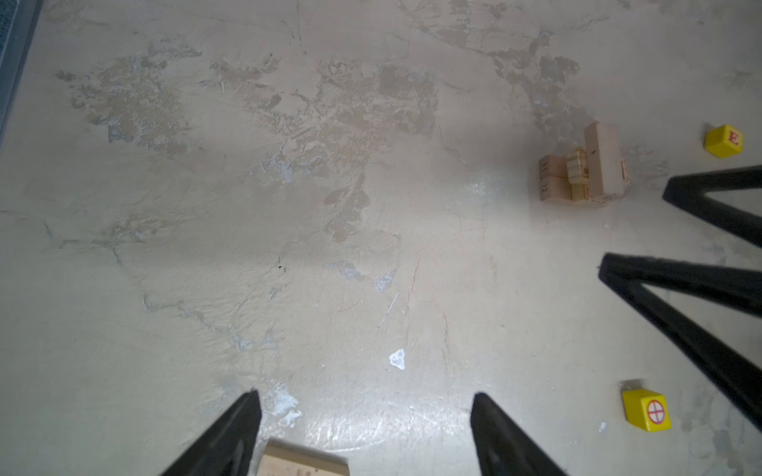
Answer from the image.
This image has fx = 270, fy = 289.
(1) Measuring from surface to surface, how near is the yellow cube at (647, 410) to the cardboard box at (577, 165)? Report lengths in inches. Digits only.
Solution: 8.1
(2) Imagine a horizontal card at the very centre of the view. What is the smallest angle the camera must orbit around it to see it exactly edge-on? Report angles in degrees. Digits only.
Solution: 75
